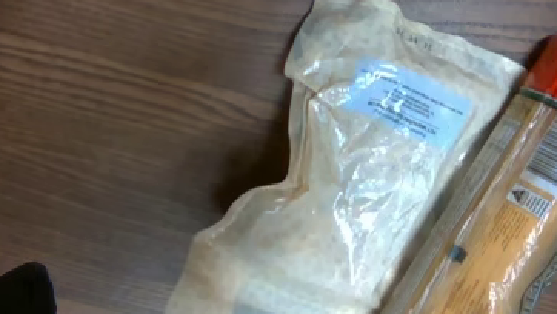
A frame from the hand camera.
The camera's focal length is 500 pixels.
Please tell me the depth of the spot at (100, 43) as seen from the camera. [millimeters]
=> around 314 millimeters
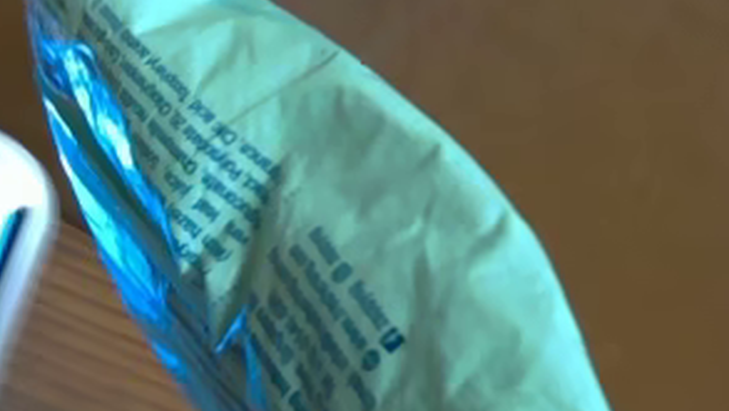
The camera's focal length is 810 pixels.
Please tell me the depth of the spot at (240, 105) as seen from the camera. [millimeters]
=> around 86 millimeters
